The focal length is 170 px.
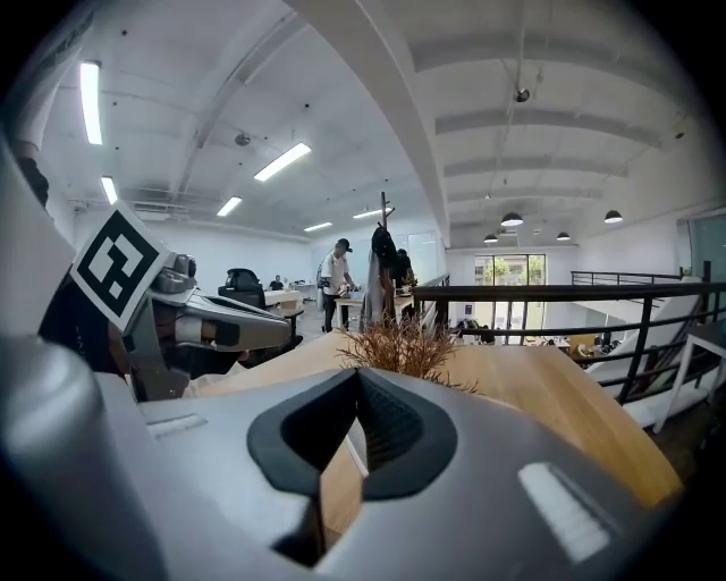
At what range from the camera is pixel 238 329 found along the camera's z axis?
0.489 feet

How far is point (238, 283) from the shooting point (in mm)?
1124

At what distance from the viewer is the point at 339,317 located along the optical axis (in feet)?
8.07

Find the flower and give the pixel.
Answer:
(397, 344)

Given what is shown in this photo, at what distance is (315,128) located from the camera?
90.53 inches

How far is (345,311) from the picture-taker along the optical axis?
261.6 cm

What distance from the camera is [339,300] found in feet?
7.81

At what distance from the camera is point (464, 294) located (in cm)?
82.1
